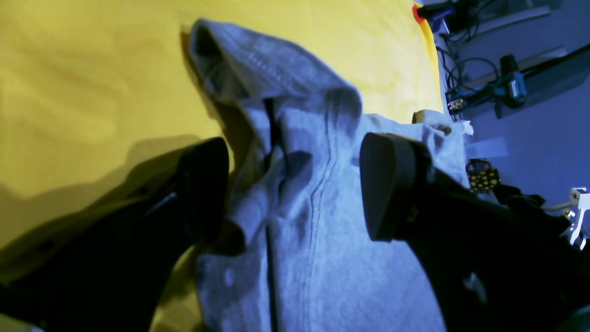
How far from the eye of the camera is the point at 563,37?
122.3 cm

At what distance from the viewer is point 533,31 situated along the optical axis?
1.280 metres

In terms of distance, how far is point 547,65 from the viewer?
34.23 inches

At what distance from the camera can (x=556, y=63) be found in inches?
33.67

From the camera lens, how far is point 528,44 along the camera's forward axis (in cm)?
129.6

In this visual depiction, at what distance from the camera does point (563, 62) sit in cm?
84.4

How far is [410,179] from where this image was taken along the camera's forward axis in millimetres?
74

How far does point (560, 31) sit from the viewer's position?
1.228 meters
